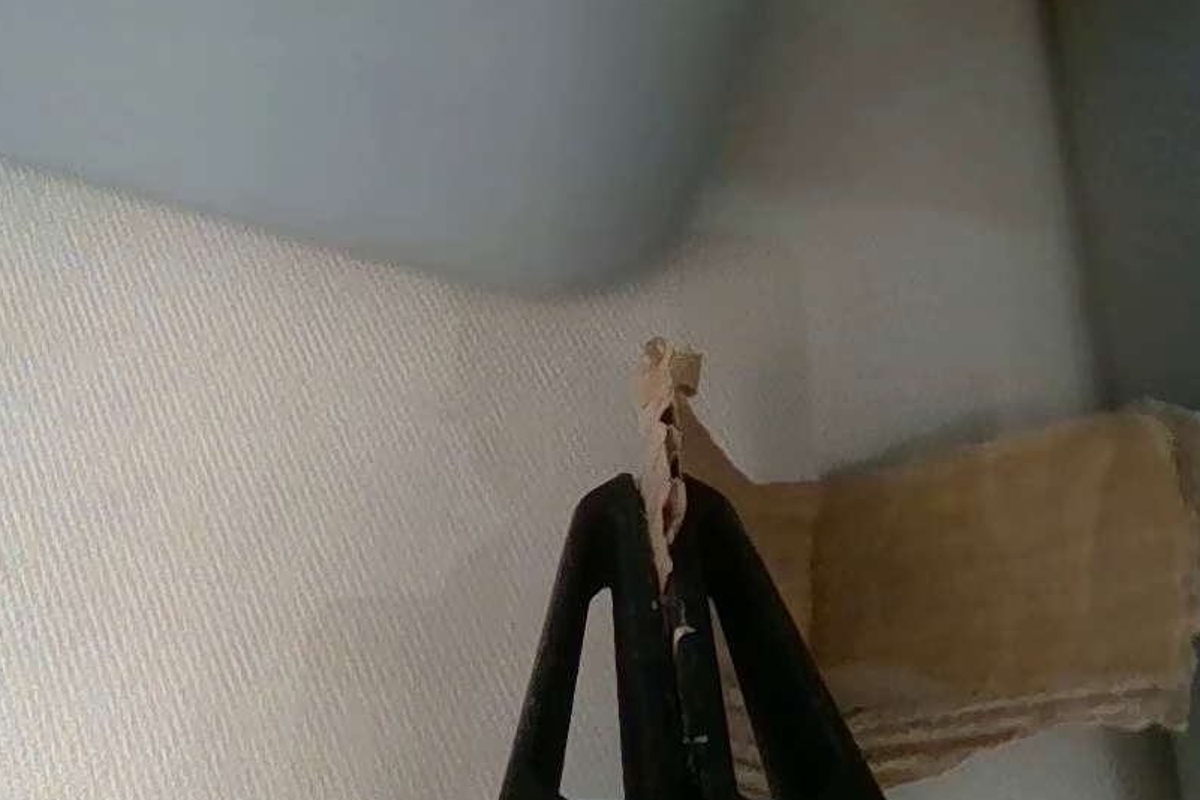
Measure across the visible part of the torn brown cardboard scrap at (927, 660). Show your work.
True span: about 5.0 cm
Opposite edges: (914, 780), (950, 451)
Apparent span = sqrt((950 - 914)^2 + (780 - 451)^2) = 331 px
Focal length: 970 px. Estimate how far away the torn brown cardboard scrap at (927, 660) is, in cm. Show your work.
Depth = focal length * true span / apparent span = 970 * 5.0 / 331 = 14.7 cm
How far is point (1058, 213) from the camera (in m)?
0.19
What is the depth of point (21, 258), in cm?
16.5
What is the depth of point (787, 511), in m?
0.15
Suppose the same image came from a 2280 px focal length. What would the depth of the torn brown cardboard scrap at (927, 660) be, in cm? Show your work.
Depth = focal length * true span / apparent span = 2280 * 5.0 / 331 = 34.4 cm
